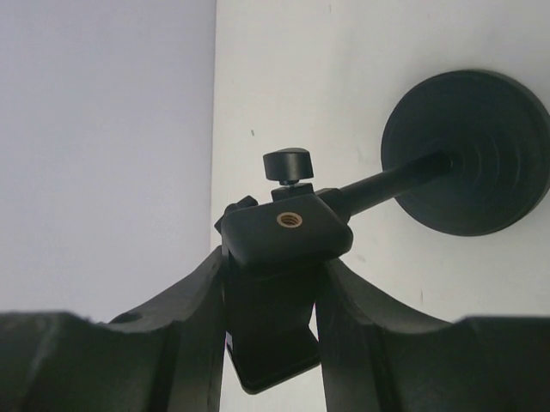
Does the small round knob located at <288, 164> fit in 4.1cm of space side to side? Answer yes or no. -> yes
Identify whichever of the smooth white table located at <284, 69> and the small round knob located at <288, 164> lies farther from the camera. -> the smooth white table
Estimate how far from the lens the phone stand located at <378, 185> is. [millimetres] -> 180mm
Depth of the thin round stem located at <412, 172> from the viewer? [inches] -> 7.8in
